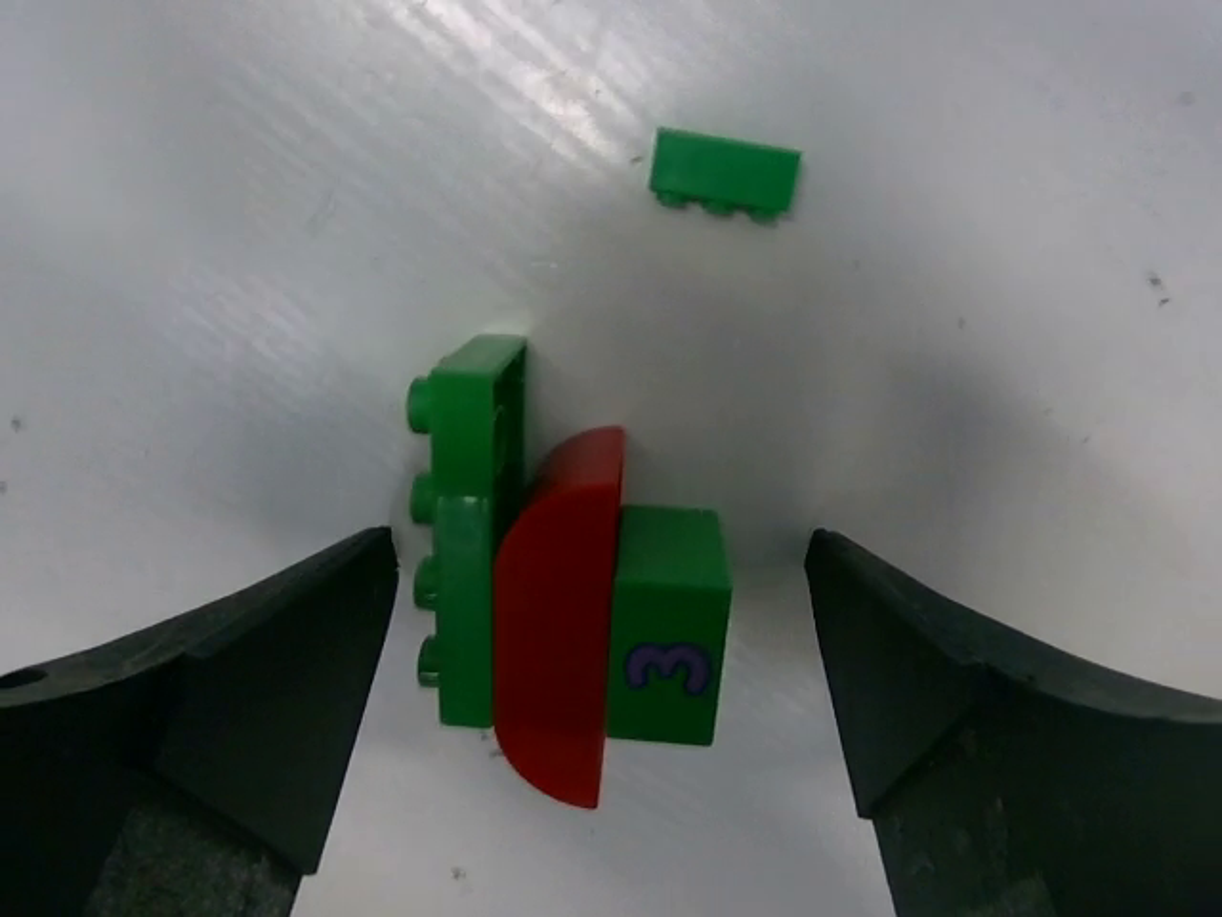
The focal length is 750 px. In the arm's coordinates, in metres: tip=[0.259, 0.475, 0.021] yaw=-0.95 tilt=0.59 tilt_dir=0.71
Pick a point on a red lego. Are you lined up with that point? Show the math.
Red lego: at (554, 577)
Spot straight below the gripper: (598, 549)
Error right in the picture ≈ -0.004 m
Error up in the picture ≈ 0.009 m (measured parallel to the ground, though from here the point appears below the landing spot)
Picture right, in the arm's axes = (cos(yaw), sin(yaw)) = (cos(-0.95), sin(-0.95)) = (0.582, -0.813)
Picture up, in the arm's axes = (-sin(yaw), cos(yaw)) = (0.813, 0.582)
Move = error right × picture right + error up × picture up = -0.004 × (0.582, -0.813) + 0.009 × (0.813, 0.582) = (0.005, 0.008) m
Goal = tip + move = (0.259, 0.475) + (0.005, 0.008) = (0.264, 0.483) m
Distance to move = √(0.005² + 0.008²) = 0.009 m
Lined up (within 0.02 m)? 0.009 < 0.02, so yes
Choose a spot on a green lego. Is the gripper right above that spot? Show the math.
Green lego: at (673, 568)
Spot straight below the gripper: (598, 549)
Error right in the picture ≈ 0.015 m
Error up in the picture ≈ 0.008 m (measured parallel to the ground, though from here the point appears below the landing spot)
Picture right, in the arm's axes = (cos(yaw), sin(yaw)) = (cos(-0.95), sin(-0.95)) = (0.582, -0.813)
Picture up, in the arm's axes = (-sin(yaw), cos(yaw)) = (0.813, 0.582)
Move = error right × picture right + error up × picture up = 0.015 × (0.582, -0.813) + 0.008 × (0.813, 0.582) = (0.015, -0.008) m
Goal = tip + move = (0.259, 0.475) + (0.015, -0.008) = (0.274, 0.467) m
Distance to move = √(0.015² + (-0.008)²) = 0.017 m
Lined up (within 0.02 m)? 0.017 < 0.02, so yes
